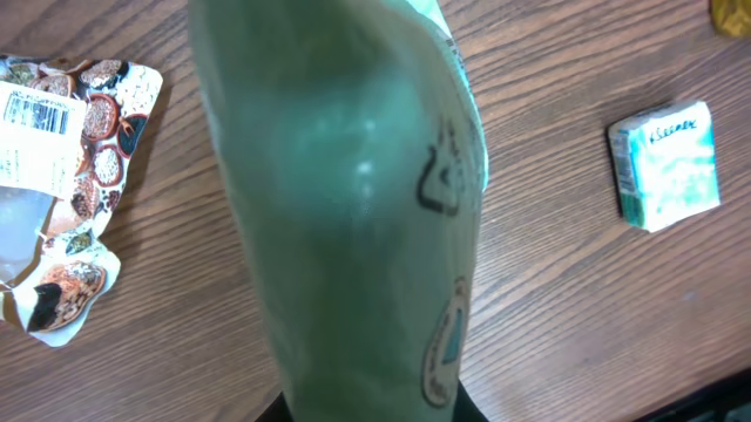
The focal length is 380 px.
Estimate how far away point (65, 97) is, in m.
0.17
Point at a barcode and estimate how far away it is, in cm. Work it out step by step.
Position in the image: (32, 111)
Opposite edges: (34, 128), (41, 98)
Apparent size = √((41 − 34)² + (128 − 98)²) = 31 px
Actual size ≈ 1.4 cm
Depth = focal length × actual size ÷ apparent size = 380 × 1.4 ÷ 31 = 17.2 cm
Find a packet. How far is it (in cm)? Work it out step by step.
Position in the image: (76, 101)
Opposite edges: (69, 338), (81, 58)
Apparent size = √((81 − 69)² + (338 − 58)²) = 280 px
Actual size ≈ 13.7 cm
Depth = focal length × actual size ÷ apparent size = 380 × 13.7 ÷ 280 = 18.6 cm
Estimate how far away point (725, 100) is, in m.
0.26
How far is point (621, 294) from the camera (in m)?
0.30
